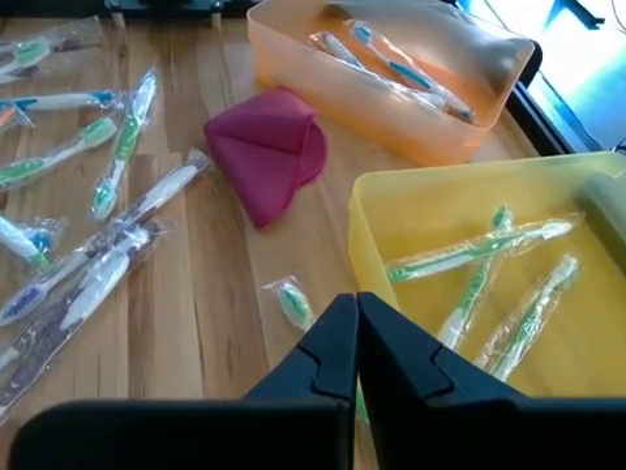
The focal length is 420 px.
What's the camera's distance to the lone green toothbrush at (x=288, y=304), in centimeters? 29.1 centimeters
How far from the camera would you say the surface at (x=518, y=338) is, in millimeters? 301 millimeters
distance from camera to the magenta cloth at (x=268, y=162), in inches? 14.4 inches
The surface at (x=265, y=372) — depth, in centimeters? 27.7 centimeters
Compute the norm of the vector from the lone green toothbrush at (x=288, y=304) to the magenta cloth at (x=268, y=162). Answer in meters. 0.136 meters
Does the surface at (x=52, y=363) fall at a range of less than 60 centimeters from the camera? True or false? True
